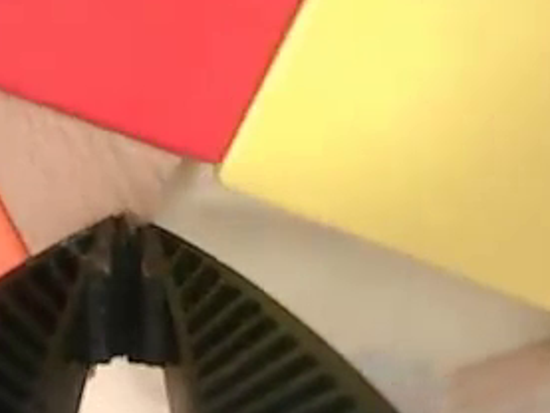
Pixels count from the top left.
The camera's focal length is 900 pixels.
Q1. If I'm looking through this camera, how far away is the spot at pixel (330, 110)? Round it.
A1. Somewhere near 5 in.

Q2. If I'm looking through this camera, how far away is the spot at pixel (40, 106)? Round it.
A2. Somewhere near 5 in.

Q3. If I'm looking through this camera, how far away is the spot at pixel (533, 24)? Round it.
A3. Somewhere near 5 in.

